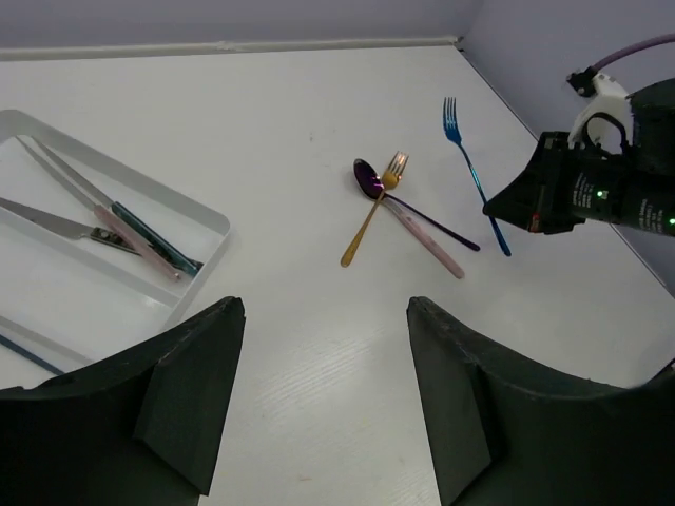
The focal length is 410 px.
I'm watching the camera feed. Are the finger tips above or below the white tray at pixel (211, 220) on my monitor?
below

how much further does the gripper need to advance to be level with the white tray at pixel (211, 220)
9.1 inches

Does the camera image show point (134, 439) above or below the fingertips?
below

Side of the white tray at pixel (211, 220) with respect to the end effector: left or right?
left

